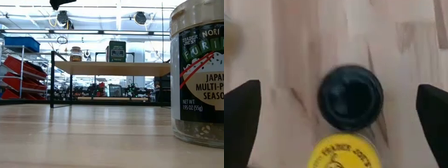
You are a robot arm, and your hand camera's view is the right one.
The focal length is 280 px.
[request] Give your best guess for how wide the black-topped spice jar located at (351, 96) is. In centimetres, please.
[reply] 4.4 centimetres
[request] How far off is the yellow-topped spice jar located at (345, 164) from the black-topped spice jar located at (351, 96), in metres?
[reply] 0.042 metres
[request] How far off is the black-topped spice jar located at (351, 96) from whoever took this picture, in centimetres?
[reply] 18.2 centimetres
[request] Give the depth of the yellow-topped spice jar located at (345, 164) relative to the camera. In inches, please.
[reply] 6.8 inches
